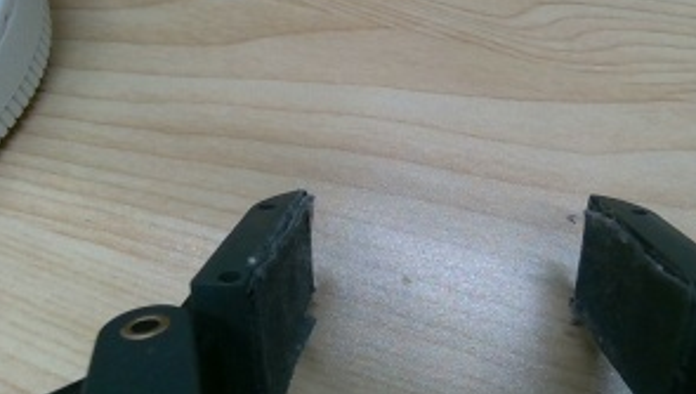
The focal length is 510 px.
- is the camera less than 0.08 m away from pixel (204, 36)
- nope
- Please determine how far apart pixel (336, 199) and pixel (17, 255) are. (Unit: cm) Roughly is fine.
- 7 cm
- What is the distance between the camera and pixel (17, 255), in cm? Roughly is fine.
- 12 cm
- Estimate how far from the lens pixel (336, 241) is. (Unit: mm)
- 113 mm
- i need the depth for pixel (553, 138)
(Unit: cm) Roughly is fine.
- 12 cm
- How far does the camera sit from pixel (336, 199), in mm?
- 119 mm
